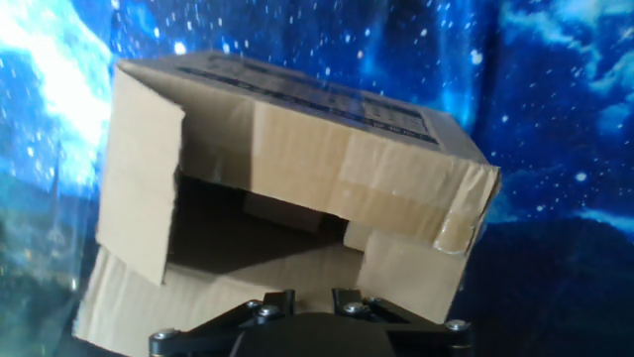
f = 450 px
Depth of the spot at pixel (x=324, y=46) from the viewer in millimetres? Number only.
354
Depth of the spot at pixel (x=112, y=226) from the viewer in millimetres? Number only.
257
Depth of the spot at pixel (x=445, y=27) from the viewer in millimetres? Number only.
340
